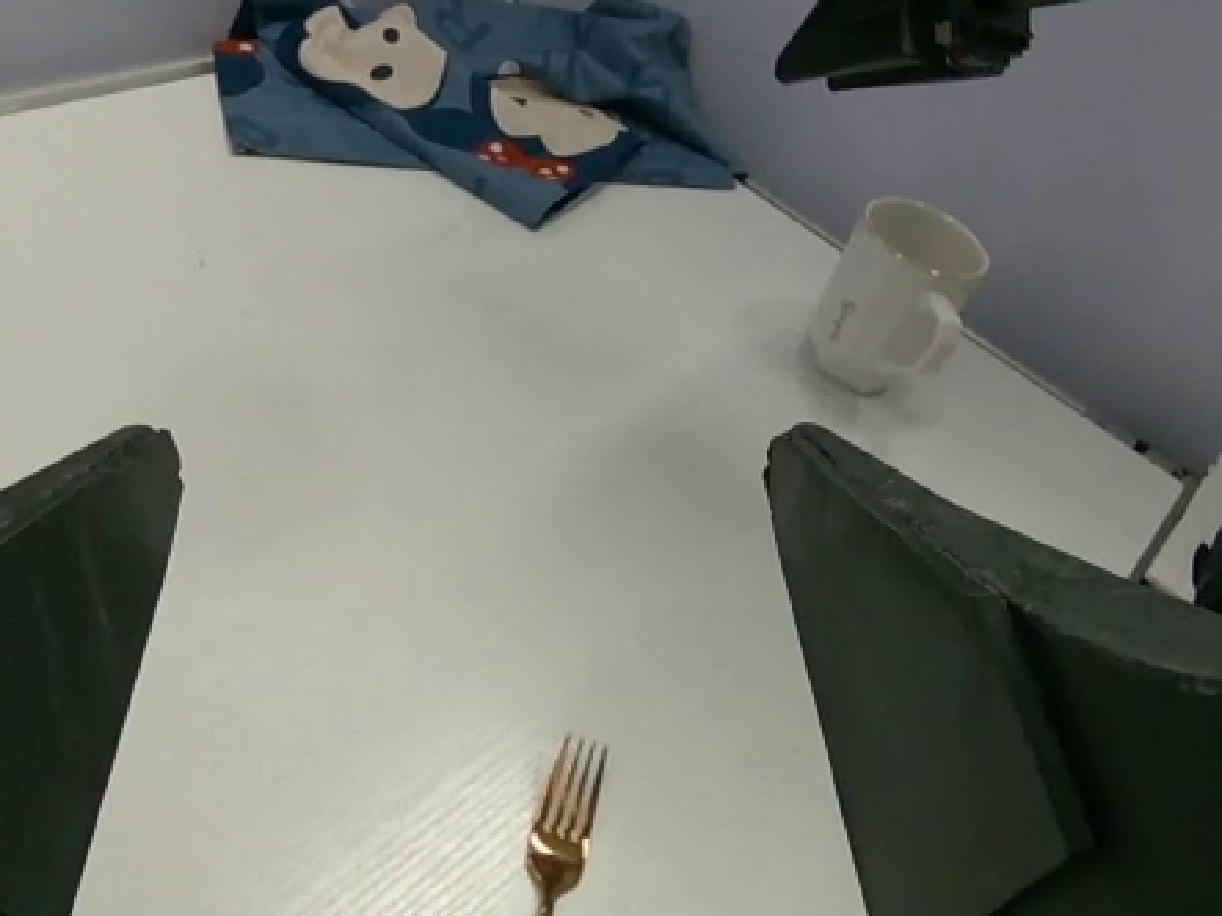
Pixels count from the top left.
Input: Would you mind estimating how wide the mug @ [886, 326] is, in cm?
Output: 8.9 cm
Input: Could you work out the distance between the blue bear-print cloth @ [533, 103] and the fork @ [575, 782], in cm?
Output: Roughly 57.8 cm.
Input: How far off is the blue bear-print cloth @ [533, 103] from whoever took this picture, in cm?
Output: Somewhere near 89.9 cm.
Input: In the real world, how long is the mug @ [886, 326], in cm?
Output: It's 12.6 cm long.
